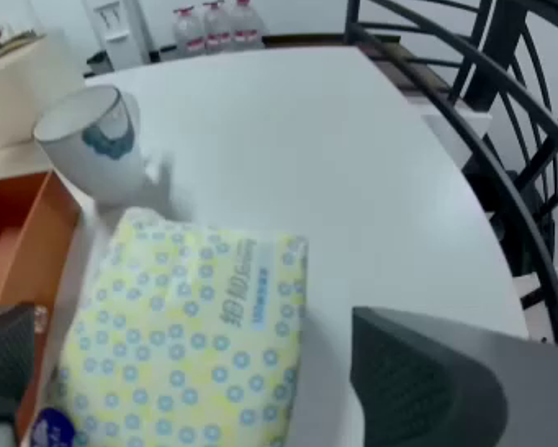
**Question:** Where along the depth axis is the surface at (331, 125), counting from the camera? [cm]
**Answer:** 27.2

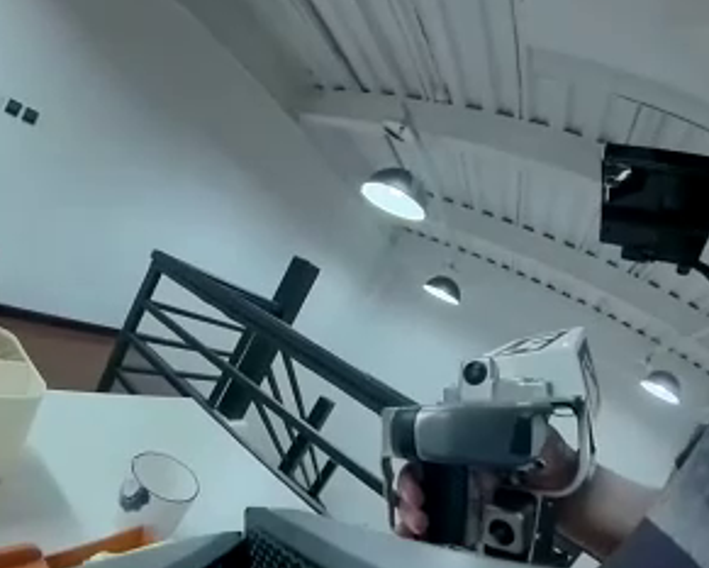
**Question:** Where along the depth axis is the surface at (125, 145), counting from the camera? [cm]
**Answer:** 242.9

